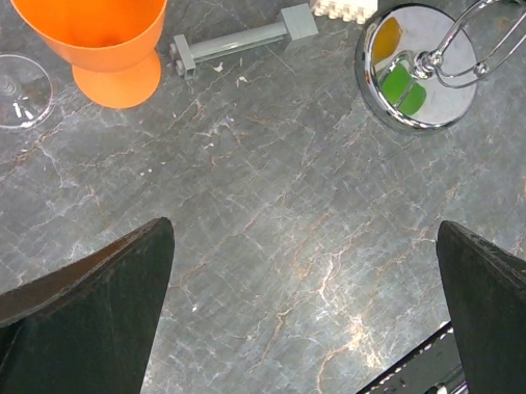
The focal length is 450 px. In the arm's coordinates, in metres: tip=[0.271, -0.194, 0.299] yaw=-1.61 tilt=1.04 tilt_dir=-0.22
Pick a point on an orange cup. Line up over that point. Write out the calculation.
Orange cup: at (88, 7)
Where the gripper would land: (219, 233)
Offset right in the image ≈ -0.105 m
Offset up in the image ≈ 0.159 m
Image right, in the arm's axes = (cos(yaw), sin(yaw)) = (cos(-1.61), sin(-1.61)) = (-0.039, -0.999)
Image up, in the arm's axes = (-sin(yaw), cos(yaw)) = (0.999, -0.039)
Move = offset right × image right + offset up × image up = -0.105 × (-0.039, -0.999) + 0.159 × (0.999, -0.039) = (0.163, 0.099) m
Target = tip + move = (0.271, -0.194) + (0.163, 0.099) = (0.434, -0.095) m
Distance to move = √(0.163² + 0.099²) = 0.191 m
Lined up before moving (within 0.02 m)? 0.191 ≥ 0.02, so no
